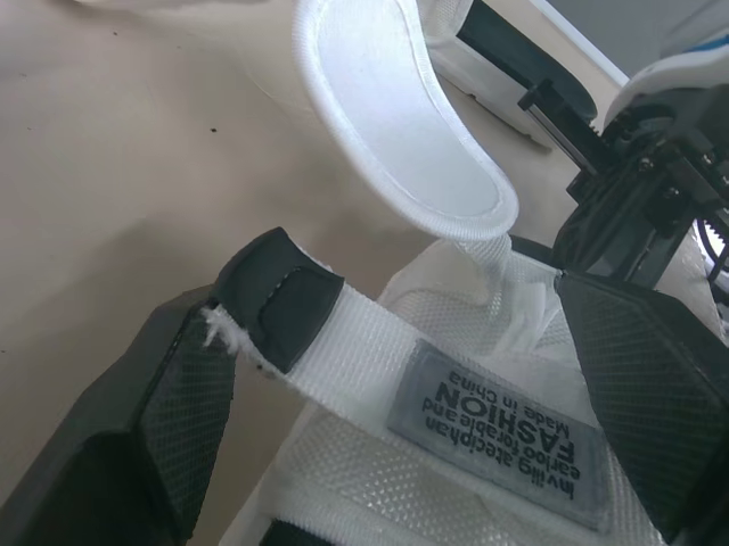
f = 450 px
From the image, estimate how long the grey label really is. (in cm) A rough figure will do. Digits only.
4

